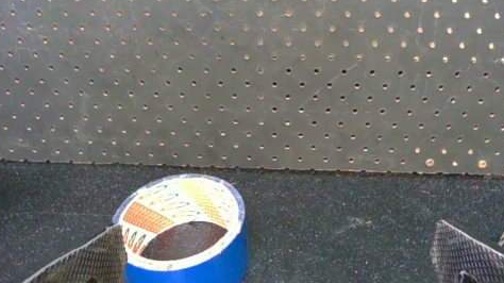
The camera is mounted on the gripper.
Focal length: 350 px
> In the wrist camera, up or down from the end effector centerline, how far is the tape roll at [184, 247]? Answer in a sentence.
Jog 5.8 in down.
> Forward distance along the tool axis, fingertips to the tape roll at [184, 247]? Tell me briefly.
Roughly 4.8 in.
> What direction, left or right, puts the gripper in line with the tape roll at [184, 247]? Tell me briefly.
My answer: left.
> Is the pegboard at [281, 64] at a distance of less than 21 in from the tips of the gripper fingers? Yes or no?
Yes.
